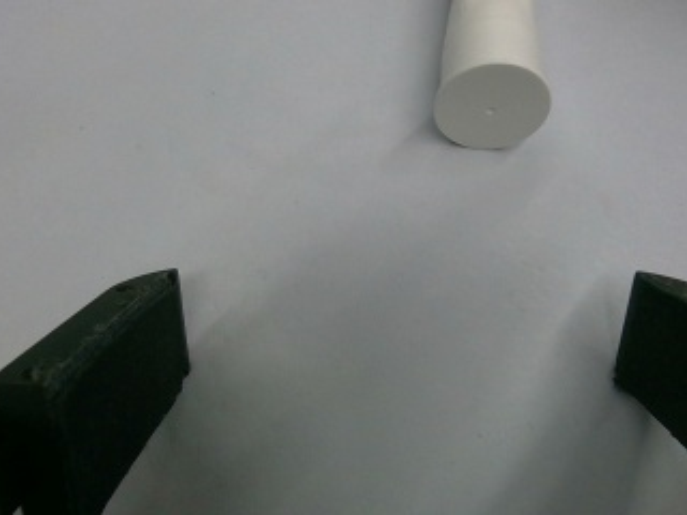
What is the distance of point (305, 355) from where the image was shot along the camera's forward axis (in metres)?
0.102

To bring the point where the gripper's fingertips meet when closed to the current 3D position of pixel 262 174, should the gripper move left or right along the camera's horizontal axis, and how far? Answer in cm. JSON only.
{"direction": "left", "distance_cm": 3.5}

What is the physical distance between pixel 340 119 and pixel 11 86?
0.098 m

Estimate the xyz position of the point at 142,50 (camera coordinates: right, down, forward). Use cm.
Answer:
(-6.2, -6.4, 14.5)

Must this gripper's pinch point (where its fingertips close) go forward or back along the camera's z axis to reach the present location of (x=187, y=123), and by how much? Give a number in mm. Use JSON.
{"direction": "forward", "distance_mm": 18}

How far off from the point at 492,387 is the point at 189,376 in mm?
65

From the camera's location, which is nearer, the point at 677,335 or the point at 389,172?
the point at 677,335

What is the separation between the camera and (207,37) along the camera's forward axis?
0.147 metres

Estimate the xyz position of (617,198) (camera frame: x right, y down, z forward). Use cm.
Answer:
(7.0, -1.5, 11.6)

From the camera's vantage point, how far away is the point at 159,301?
7.7 centimetres

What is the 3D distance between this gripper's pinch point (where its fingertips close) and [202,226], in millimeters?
51

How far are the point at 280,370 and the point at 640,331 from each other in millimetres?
70

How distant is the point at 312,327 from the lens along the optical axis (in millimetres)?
105

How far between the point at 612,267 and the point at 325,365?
0.234 feet

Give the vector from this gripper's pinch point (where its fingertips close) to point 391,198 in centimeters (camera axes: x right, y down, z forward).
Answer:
(-0.2, -2.3, 0.5)

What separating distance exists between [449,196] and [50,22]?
0.457 ft

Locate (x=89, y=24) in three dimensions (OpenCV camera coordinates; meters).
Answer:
(-0.081, -0.075, 0.151)

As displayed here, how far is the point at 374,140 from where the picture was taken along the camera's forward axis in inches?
4.98

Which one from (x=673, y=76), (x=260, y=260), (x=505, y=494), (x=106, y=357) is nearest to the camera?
(x=106, y=357)

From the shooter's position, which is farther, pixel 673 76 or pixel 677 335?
pixel 673 76

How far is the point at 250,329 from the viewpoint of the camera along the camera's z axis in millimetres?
105

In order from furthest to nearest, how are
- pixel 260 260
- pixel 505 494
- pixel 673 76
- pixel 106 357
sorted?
pixel 673 76 → pixel 260 260 → pixel 505 494 → pixel 106 357

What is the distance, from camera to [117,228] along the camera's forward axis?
0.386 feet

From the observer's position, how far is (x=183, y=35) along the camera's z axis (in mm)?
148

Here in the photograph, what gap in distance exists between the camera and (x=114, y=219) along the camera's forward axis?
11.9 centimetres

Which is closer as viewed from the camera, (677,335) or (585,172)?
(677,335)

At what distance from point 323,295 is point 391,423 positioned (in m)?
0.032
